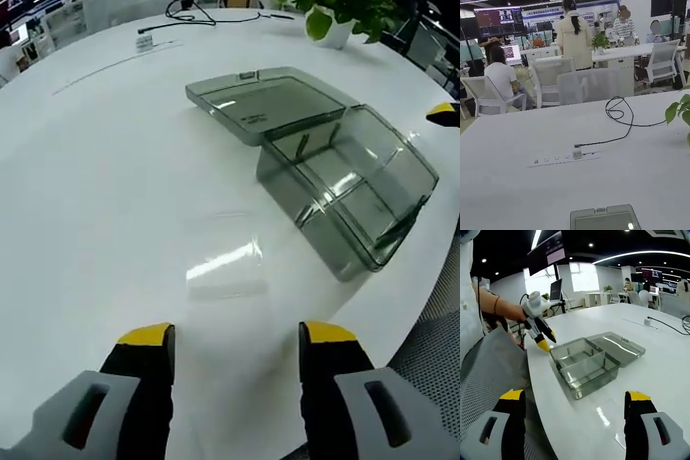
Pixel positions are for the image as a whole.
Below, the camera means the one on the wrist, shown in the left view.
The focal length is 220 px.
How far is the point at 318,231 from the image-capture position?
5.47 inches

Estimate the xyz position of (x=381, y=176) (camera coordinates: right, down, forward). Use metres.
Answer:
(0.169, -0.059, 0.198)

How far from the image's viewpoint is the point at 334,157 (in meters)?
0.202

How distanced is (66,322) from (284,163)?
191 mm

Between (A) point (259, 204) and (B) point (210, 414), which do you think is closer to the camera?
(B) point (210, 414)

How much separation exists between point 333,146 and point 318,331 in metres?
0.197

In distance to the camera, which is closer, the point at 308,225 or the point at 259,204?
the point at 308,225

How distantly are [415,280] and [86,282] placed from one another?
11.09 inches

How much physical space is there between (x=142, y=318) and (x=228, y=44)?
0.499 metres

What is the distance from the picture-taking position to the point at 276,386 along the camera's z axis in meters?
0.115

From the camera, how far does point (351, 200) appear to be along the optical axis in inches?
7.05

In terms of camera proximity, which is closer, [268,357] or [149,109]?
[268,357]

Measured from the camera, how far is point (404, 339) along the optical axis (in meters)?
0.126

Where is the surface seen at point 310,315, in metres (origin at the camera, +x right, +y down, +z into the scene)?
(0.055, 0.059, 0.137)

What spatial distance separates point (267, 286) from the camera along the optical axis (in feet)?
0.473

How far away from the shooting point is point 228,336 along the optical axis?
0.129 metres

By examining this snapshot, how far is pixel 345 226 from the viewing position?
11.3 cm
